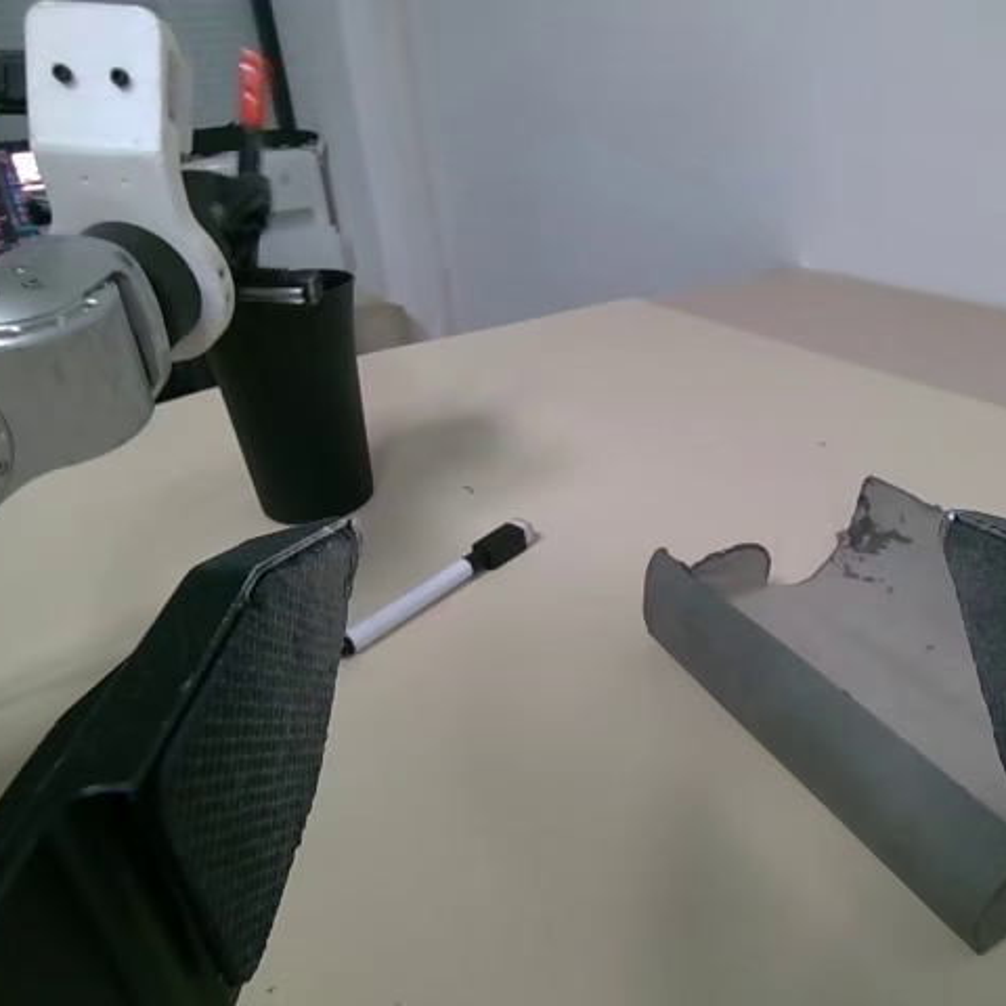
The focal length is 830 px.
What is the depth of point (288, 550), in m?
0.084
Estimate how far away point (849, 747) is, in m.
0.220
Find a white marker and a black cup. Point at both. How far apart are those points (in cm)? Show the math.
White marker: pixel (506, 543), depth: about 36.7 cm
Black cup: pixel (296, 439), depth: about 39.3 cm
Gap in the image plane: about 11.3 cm
Depth gap = 39.3 - 36.7 = 2.6 cm
Straight-line distance = sqrt(gap in the image plane^2 + depth gap^2) = sqrt(11.3^2 + 2.6^2) = 11.6 cm
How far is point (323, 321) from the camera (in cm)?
37.7
